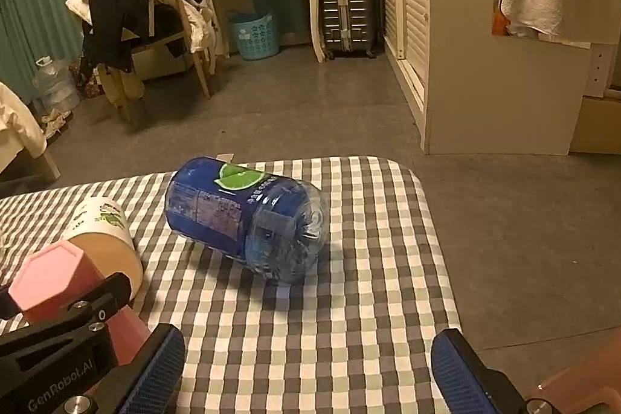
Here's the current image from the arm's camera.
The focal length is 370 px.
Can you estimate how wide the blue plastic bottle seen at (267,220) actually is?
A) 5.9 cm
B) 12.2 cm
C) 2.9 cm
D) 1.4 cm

A

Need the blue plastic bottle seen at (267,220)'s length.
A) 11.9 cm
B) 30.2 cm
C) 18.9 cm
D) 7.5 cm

A

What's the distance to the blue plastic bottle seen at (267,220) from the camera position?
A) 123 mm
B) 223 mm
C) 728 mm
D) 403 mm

B

